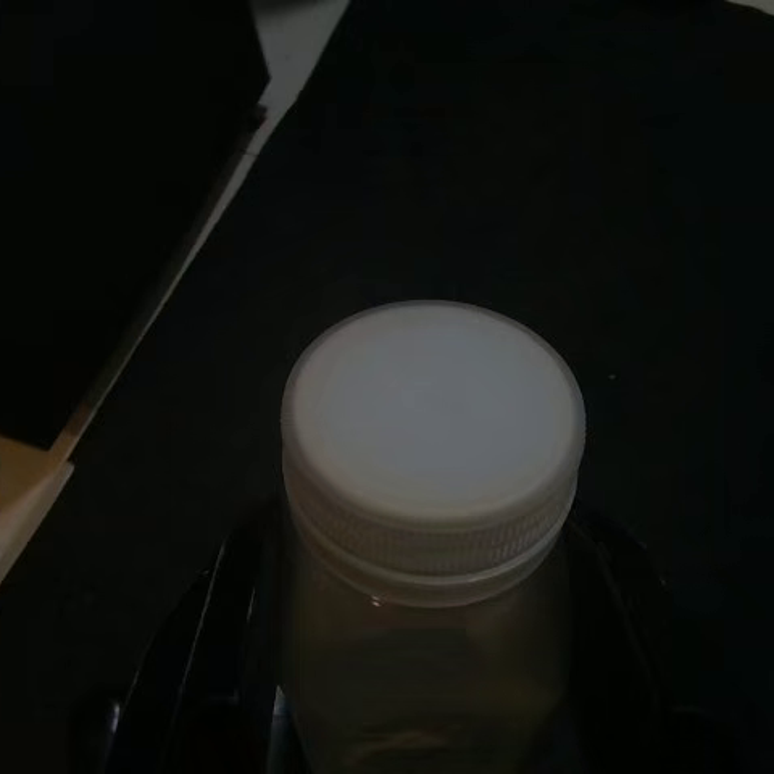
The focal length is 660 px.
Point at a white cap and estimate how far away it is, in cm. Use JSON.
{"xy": [432, 423], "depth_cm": 7.2}
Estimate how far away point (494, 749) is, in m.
0.084
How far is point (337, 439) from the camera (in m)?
0.071
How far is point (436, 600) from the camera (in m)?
0.073
